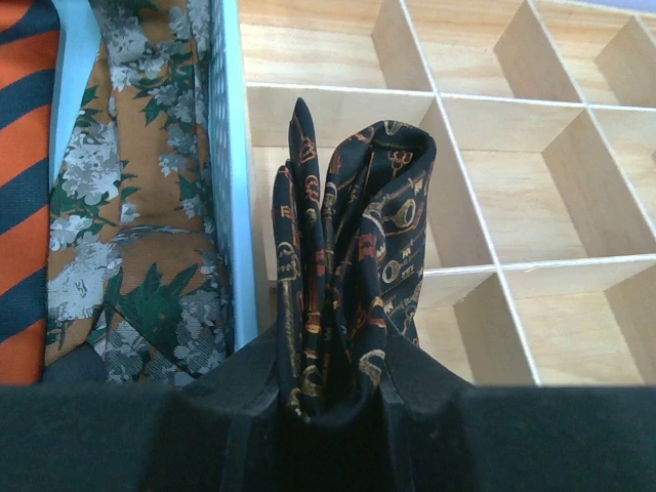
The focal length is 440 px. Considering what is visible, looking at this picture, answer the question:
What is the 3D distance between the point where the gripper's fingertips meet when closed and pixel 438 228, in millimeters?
120

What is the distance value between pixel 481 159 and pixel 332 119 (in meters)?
0.11

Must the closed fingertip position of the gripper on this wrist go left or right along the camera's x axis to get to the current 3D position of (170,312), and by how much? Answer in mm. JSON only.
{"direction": "left", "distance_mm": 50}

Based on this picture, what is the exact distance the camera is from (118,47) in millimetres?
233

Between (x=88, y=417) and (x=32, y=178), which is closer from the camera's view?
(x=88, y=417)

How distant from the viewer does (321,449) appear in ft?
0.27

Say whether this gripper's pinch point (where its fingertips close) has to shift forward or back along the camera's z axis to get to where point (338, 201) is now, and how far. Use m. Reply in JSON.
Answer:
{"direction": "back", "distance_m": 0.031}

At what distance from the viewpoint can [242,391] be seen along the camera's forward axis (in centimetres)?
7.4

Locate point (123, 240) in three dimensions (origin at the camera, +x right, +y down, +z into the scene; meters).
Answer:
(-0.070, -0.002, 0.153)

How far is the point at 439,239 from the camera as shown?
24.7cm

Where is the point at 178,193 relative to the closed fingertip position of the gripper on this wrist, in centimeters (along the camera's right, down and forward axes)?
(-7.8, -4.7, 7.5)

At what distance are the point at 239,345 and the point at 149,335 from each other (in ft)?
0.10

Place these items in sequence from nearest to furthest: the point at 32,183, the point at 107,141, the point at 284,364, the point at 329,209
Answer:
the point at 284,364 < the point at 329,209 < the point at 32,183 < the point at 107,141

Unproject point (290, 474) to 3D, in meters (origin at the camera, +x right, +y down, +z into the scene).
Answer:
(-0.007, 0.044, 0.085)

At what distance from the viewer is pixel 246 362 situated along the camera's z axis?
91 millimetres

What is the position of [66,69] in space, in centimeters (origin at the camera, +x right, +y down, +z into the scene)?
(-14.4, -9.7, 24.6)

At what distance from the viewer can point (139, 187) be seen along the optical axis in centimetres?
22.1

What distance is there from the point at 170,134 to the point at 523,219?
21.5cm

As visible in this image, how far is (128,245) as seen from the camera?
150 millimetres

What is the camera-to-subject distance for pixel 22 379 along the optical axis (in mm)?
167

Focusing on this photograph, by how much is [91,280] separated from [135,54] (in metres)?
0.12

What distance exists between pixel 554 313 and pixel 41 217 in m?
0.27

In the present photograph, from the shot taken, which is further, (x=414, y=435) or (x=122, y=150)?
(x=122, y=150)

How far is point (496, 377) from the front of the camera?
21.5cm

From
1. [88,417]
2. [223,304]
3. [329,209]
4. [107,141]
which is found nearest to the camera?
[88,417]

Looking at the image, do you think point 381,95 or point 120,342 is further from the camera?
point 381,95

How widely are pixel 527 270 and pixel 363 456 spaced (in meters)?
0.17
